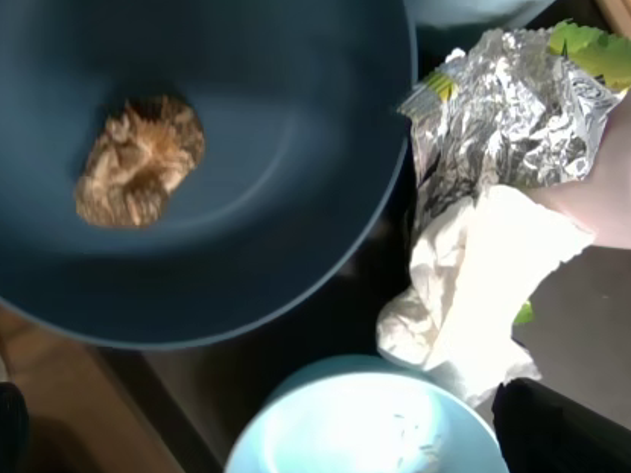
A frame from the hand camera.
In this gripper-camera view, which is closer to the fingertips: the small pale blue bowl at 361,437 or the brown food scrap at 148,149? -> brown food scrap
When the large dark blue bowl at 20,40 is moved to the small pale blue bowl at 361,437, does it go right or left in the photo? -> right
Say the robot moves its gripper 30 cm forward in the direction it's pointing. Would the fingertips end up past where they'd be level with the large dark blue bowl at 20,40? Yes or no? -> yes
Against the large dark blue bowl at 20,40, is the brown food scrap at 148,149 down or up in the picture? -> down
